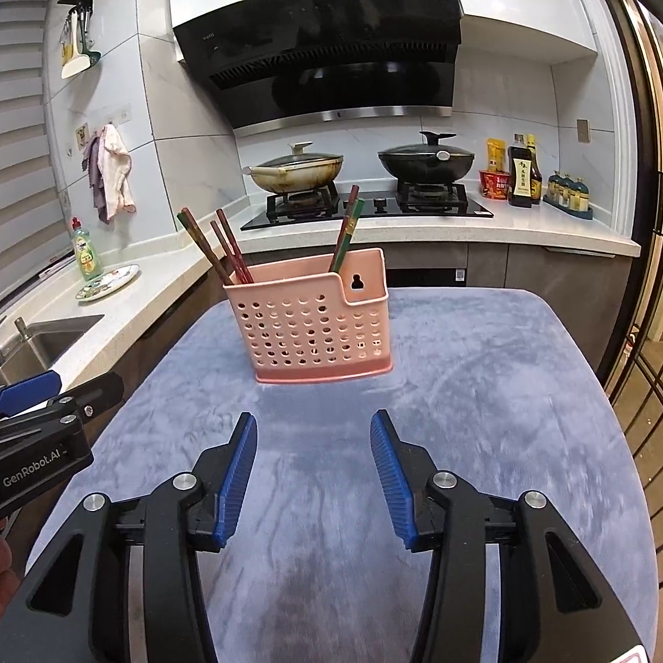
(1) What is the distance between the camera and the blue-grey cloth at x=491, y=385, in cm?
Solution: Depth: 33.9 cm.
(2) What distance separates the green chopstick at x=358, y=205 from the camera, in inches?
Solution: Roughly 11.3 in from the viewpoint.
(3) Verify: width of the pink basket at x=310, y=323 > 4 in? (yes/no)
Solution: Yes
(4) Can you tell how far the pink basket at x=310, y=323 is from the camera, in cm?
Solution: Somewhere near 36.4 cm.
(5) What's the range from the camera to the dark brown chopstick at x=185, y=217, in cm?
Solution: 30.2 cm, roughly.
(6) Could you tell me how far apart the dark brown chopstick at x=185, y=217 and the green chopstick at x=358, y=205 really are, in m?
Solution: ~0.182 m
